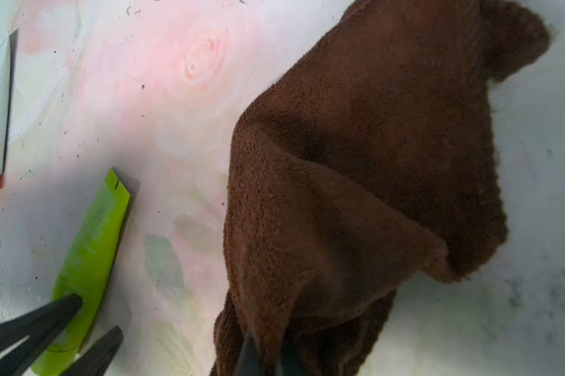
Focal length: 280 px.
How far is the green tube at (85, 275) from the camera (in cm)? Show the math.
True size ≈ 3.4 cm
Edges: (61, 267), (106, 283)
Apparent size = √((106 - 61)² + (283 - 267)²) = 48 px
Depth = focal length × true size / apparent size = 280 × 3.4 / 48 = 19.8 cm
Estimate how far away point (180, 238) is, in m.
0.179
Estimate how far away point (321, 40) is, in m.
0.118
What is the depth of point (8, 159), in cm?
32.4
